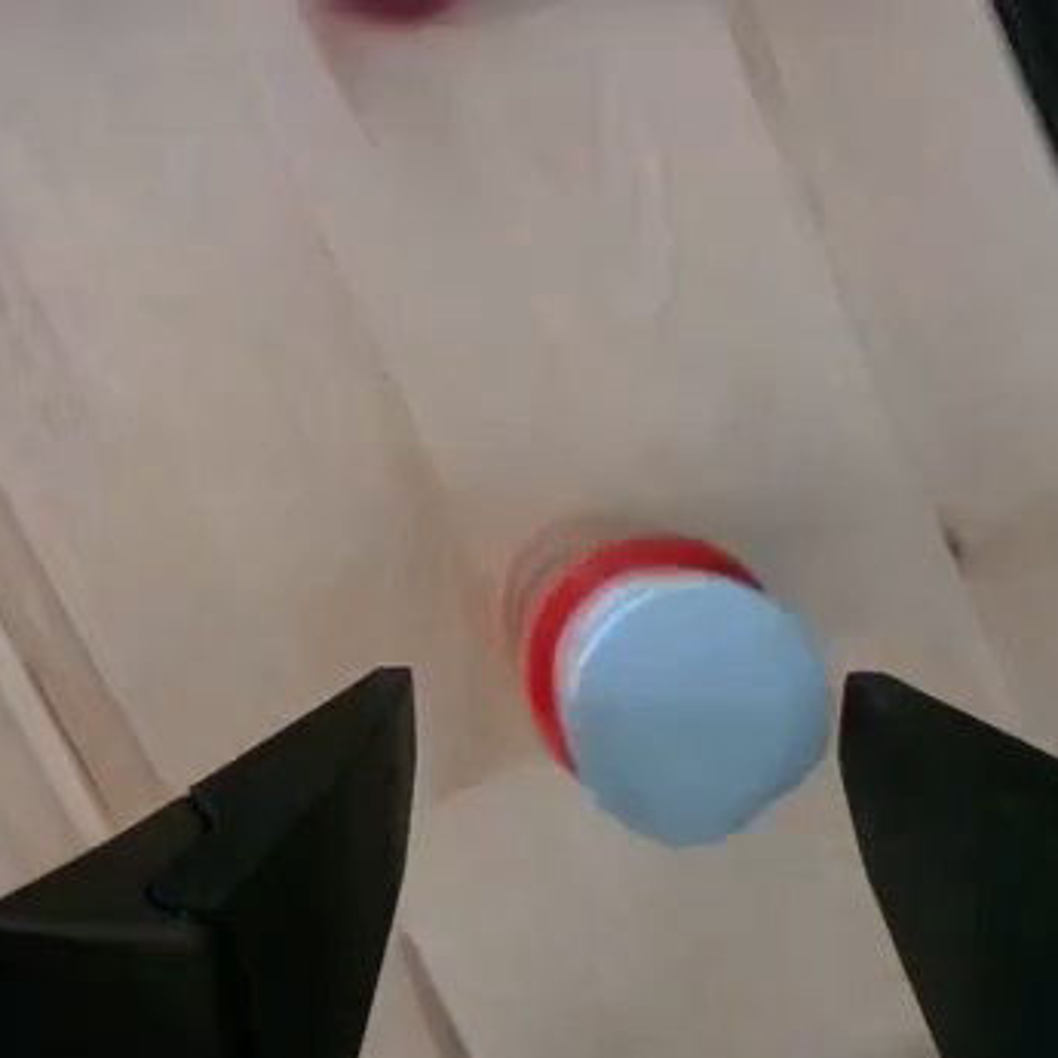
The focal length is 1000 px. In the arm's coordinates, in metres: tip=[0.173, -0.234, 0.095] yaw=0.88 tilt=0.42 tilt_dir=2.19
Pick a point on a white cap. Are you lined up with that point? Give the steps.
White cap: at (691, 663)
Spot straight below the gripper: (629, 736)
Error right in the image ≈ 0.004 m
Error up in the image ≈ 0.007 m
Image right, in the arm's axes = (cos(yaw), sin(yaw)) = (cos(0.88), sin(0.88)) = (0.637, 0.771)
Image up, in the arm's axes = (-sin(yaw), cos(yaw)) = (-0.771, 0.637)
Move = error right × image right + error up × image up = 0.004 × (0.637, 0.771) + 0.007 × (-0.771, 0.637) = (-0.003, 0.008) m
Goal = tip + move = (0.173, -0.234) + (-0.003, 0.008) = (0.170, -0.226) m
Distance to move = √((-0.003)² + 0.008²) = 0.009 m
Lined up (within 0.02 m)? 0.009 < 0.02, so yes
